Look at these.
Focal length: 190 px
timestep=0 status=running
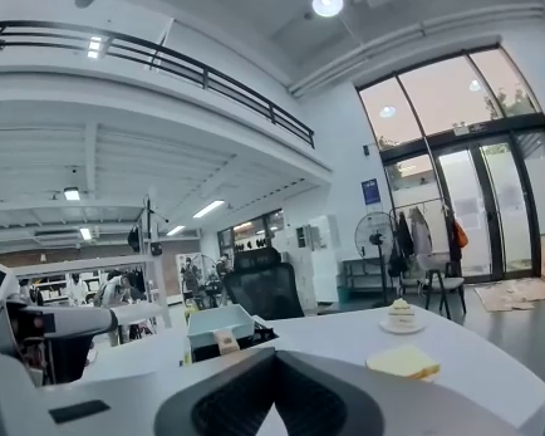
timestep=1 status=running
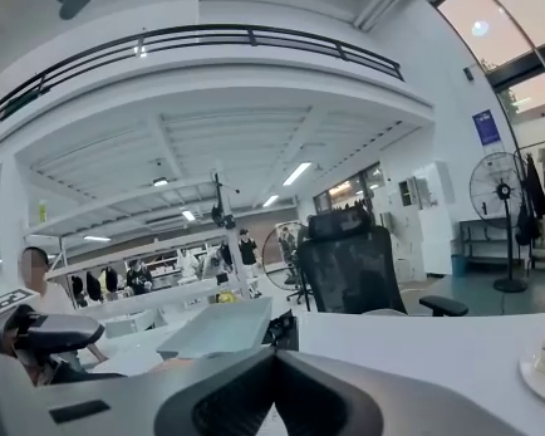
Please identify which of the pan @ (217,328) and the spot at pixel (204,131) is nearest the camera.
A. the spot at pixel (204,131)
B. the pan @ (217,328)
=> B.
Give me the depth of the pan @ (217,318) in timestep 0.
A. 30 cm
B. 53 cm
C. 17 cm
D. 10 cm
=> B.
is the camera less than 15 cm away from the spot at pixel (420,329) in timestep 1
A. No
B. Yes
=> A.
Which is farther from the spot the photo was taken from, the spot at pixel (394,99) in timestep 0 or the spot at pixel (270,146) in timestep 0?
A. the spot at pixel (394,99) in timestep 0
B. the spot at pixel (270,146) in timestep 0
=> A.
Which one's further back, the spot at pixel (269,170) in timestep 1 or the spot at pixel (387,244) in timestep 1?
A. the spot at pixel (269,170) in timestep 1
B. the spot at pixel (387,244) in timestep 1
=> A.
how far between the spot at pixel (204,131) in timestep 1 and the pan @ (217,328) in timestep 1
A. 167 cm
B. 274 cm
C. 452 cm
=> B.
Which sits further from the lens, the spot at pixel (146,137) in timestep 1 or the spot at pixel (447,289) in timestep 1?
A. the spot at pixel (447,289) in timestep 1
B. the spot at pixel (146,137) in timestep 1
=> B.
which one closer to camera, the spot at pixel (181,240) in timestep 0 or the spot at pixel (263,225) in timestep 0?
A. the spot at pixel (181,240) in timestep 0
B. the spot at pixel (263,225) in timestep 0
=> A.
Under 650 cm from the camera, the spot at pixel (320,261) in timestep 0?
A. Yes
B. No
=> A.
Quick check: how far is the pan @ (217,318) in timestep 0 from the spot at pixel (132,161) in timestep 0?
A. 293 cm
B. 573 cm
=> A.
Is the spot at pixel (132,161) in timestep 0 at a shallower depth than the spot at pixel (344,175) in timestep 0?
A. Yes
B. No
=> A.
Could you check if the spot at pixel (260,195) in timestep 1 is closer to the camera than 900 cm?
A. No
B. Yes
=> B.
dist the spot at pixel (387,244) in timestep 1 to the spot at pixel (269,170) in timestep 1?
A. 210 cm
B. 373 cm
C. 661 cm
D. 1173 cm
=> B.
